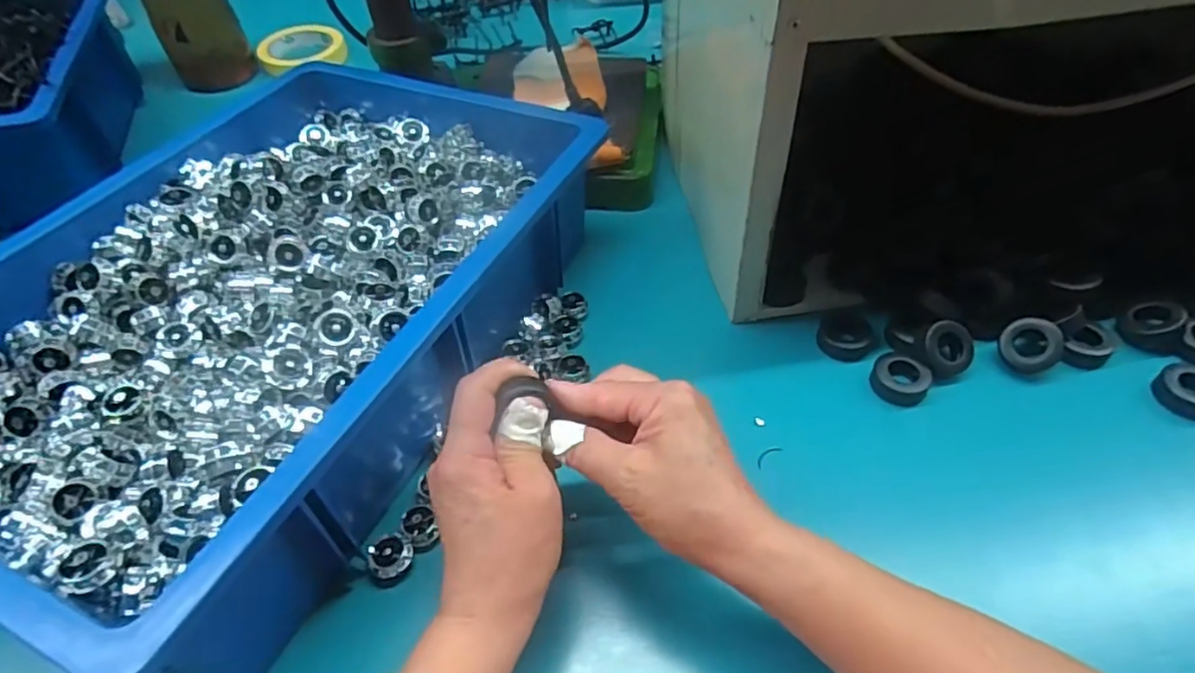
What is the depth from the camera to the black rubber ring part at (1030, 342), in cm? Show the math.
Edges: (997, 344), (1064, 344)
True size across the view ≈ 4.7 cm
Apparent size = 1064 - 997 = 67 px
Focal length ≈ 630 px
Distance = focal length * true size / apparent size = 630 * 4.7 / 67 = 44.2 cm
